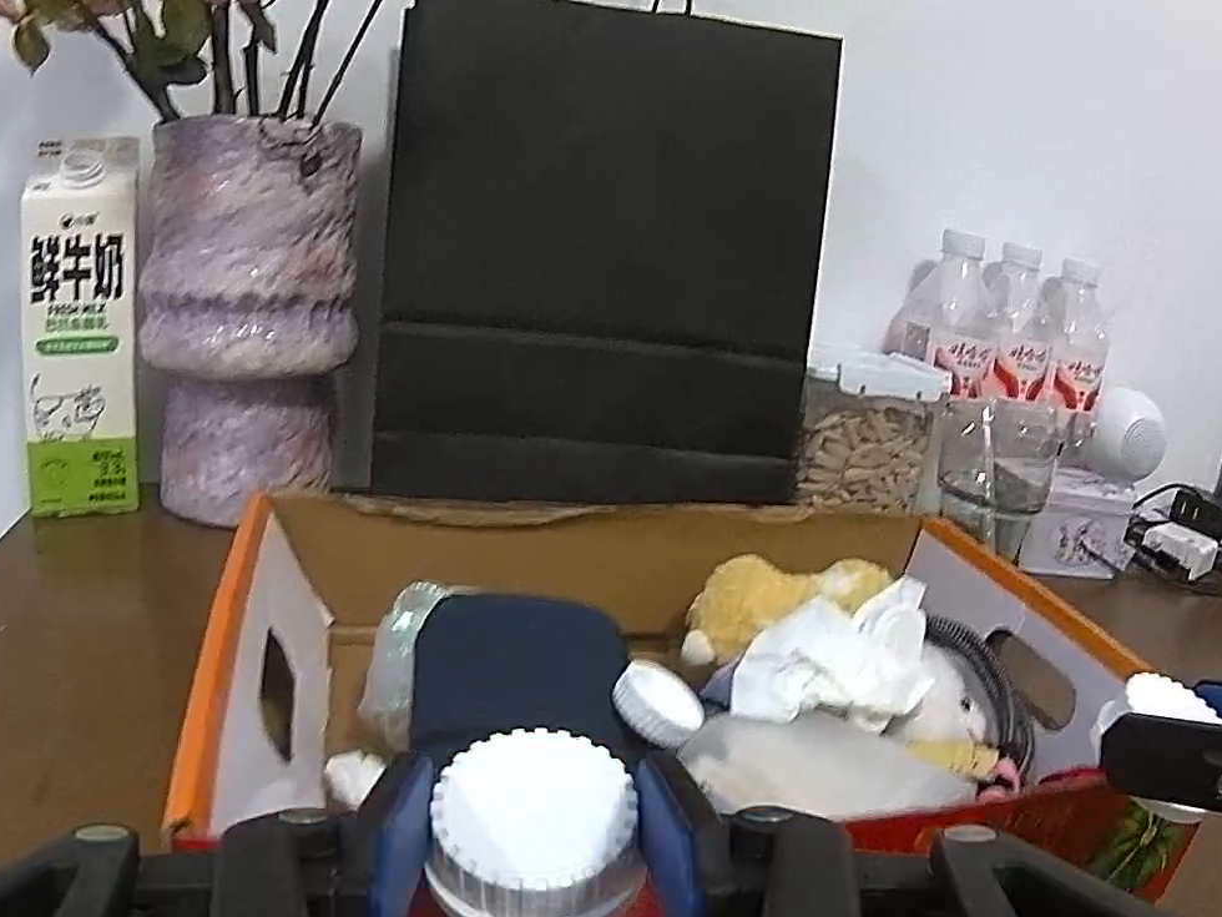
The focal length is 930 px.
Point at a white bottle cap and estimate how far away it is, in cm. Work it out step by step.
Pixel: (654, 699)
Edge pixels: (624, 671), (690, 737)
Size in the image = √((690 − 624)² + (737 − 671)²) = 93 px
Real size ≈ 2.9 cm
Distance = focal length × real size ÷ size in the image = 930 × 2.9 ÷ 93 = 29.0 cm
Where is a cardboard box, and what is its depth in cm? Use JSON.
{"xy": [313, 569], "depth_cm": 40.3}
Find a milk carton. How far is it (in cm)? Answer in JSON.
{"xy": [79, 208], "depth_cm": 47.3}
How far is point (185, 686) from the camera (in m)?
0.37
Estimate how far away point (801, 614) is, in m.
0.33
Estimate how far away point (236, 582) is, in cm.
29.9
